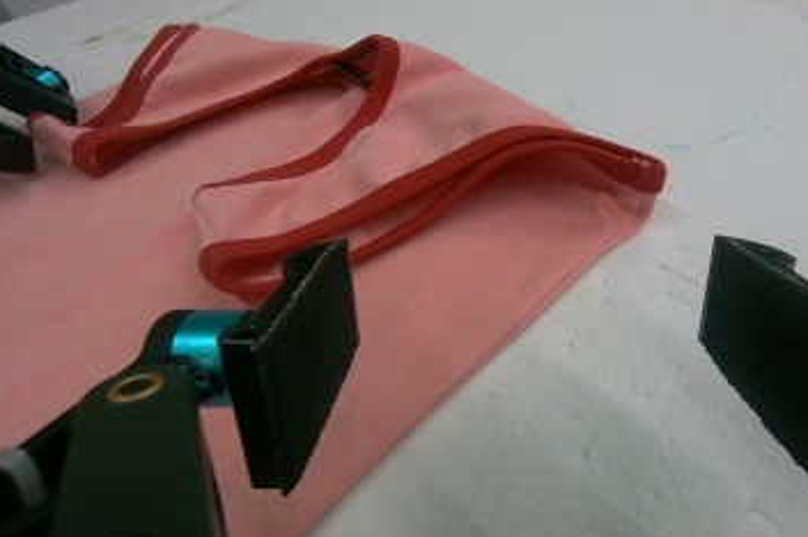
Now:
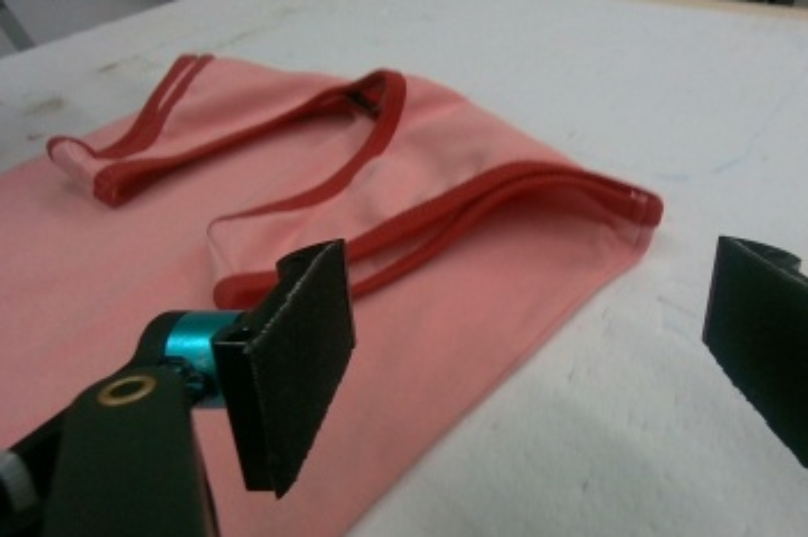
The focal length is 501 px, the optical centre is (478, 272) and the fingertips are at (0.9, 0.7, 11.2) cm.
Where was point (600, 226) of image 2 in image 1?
[600, 193]
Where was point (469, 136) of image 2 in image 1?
[465, 102]
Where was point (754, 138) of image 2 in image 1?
[757, 108]
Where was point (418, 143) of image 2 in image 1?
[413, 110]
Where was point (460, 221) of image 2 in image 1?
[456, 188]
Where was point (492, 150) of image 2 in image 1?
[489, 115]
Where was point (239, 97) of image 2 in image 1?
[226, 67]
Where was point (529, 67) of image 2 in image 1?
[526, 38]
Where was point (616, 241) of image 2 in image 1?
[617, 208]
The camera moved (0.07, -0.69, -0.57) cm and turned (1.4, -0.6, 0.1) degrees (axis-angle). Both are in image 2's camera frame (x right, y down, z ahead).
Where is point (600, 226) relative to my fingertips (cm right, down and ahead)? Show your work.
Match in image 1: (600, 193)
Lens distortion: small
Without the rotation = (600, 193) rotated by (-1.4, 0.6, -0.1) degrees = (605, 205)
Shift in y = 205 - 226 = -21 px
Pixels from centre = 205 - 272 = -67 px
Depth = (focal length * move down - pixels from centre * move ahead) / shift = (501 * (-0.69) - (-67) * (-0.57)) / (-21) = (-345.69 - 38.19) / (-21) = -383.88 / (-21) = 18.3 cm
Right of the camera = (x - centre x) * depth / focal length = (600 - 478) * 18.3 / 501 = 4.5 cm
Down from the camera = (y - centre y) * depth / focal length = (226 - 272) * 18.3 / 501 = -1.7 cm
Offset = (right, down, depth) - fingertips = (4.5, -1.7, 18.3) - (0.9, 0.7, 11.2) = (3.6, -2.4, 7.1) cm
Between the fingers? no
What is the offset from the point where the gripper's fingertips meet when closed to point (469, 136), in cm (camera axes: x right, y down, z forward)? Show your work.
Match in image 1: (465, 102)
Lens distortion: small
Without the rotation = (465, 102) rotated by (-1.4, 0.6, -0.1) degrees = (470, 116)
Shift in y = 116 - 136 = -20 px
Pixels from centre = 116 - 272 = -156 px
Depth = (focal length * move down - pixels from centre * move ahead) / shift = (501 * (-0.69) - (-156) * (-0.57)) / (-20) = (-345.69 - 88.92) / (-20) = -434.61 / (-20) = 21.7 cm
Right of the camera = (x - centre x) * depth / focal length = (469 - 478) * 21.7 / 501 = -0.4 cm
Down from the camera = (y - centre y) * depth / focal length = (136 - 272) * 21.7 / 501 = -5.9 cm
Offset = (right, down, depth) - fingertips = (-0.4, -5.9, 21.7) - (0.9, 0.7, 11.2) = (-1.3, -6.6, 10.5) cm
Between the fingers? no
